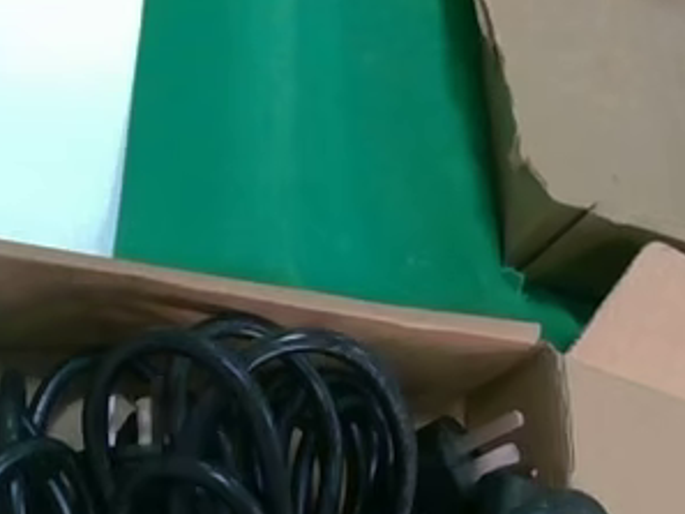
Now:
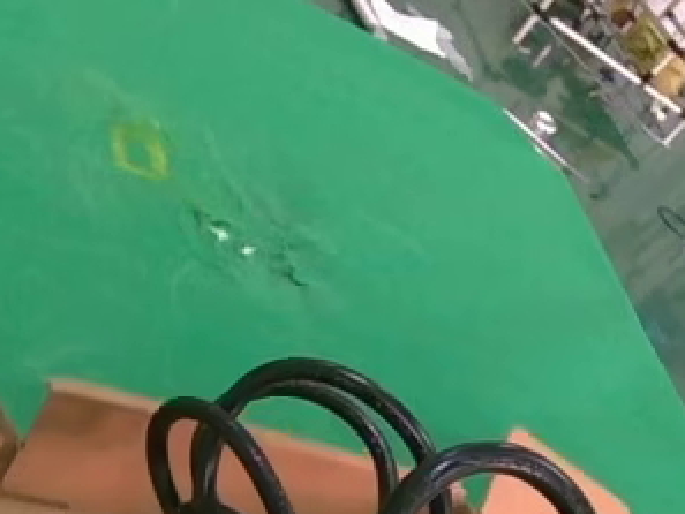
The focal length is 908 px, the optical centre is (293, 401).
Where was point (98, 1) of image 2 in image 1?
out of view
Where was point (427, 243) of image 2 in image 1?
out of view
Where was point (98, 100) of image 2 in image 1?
out of view
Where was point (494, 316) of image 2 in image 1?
out of view
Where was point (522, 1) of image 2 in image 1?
out of view
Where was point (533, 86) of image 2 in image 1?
out of view
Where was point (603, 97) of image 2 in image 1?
out of view
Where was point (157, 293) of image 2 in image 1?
out of view
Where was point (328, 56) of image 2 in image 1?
out of view
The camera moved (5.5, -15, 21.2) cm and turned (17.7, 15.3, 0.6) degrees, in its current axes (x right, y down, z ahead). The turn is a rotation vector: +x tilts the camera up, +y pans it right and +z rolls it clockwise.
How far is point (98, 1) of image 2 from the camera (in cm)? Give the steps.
Match in image 1: out of view, so can't triangulate
Depth by eye ≈ 54.3 cm
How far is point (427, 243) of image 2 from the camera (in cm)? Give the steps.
Match in image 1: out of view, so can't triangulate
Depth by eye ≈ 59.3 cm
